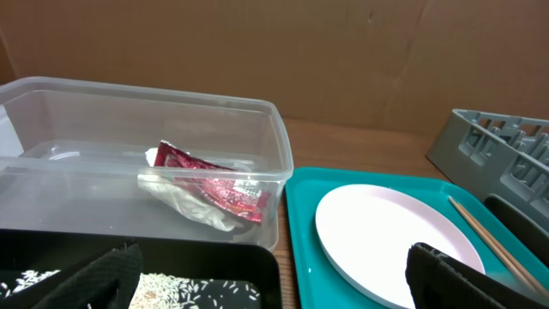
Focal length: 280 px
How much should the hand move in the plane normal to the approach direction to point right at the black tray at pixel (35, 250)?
Left 20.3 centimeters and down 10.3 centimeters
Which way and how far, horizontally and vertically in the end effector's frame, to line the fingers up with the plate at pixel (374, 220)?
Right 12.9 centimeters and down 16.2 centimeters
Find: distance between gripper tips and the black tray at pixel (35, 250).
25.0 centimeters
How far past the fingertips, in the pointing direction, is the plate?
21.7 centimeters
